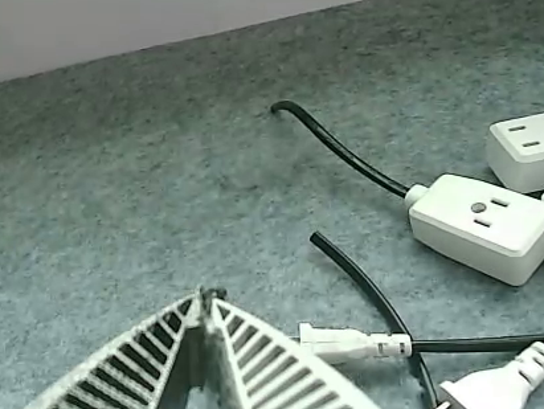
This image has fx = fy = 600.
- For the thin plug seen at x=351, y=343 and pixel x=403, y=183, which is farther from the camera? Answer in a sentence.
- Pixel x=403, y=183 is further.
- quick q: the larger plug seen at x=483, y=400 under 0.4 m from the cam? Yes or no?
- yes
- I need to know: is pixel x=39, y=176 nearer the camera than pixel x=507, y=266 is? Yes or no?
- no
